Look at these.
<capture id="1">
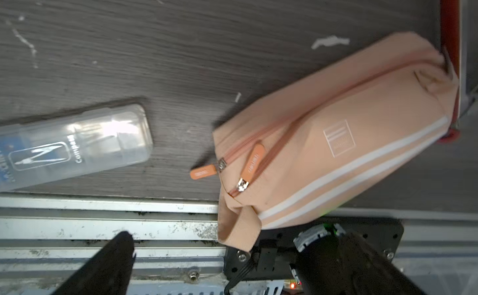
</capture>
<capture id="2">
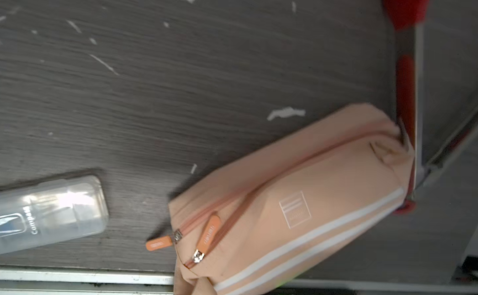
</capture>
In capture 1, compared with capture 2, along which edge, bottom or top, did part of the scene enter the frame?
Bottom
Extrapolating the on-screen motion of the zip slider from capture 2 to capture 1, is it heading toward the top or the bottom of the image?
The top
